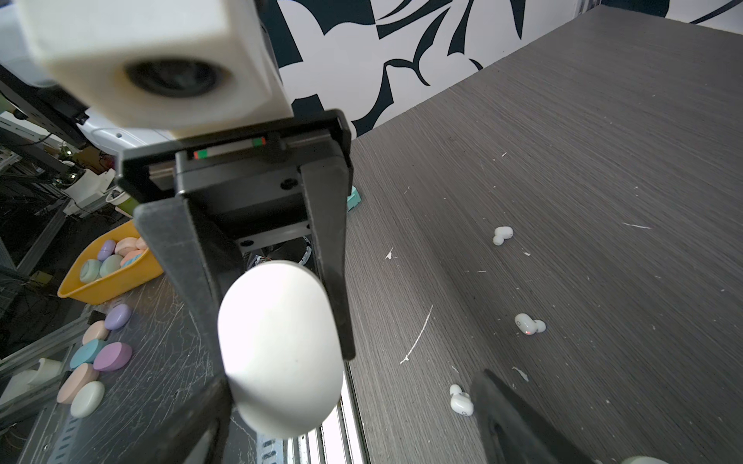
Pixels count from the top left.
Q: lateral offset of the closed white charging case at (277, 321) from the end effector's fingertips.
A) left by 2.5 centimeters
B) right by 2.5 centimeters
A
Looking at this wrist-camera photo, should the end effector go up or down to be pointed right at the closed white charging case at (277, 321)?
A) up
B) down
A
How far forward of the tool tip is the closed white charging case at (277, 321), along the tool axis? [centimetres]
0.6 centimeters
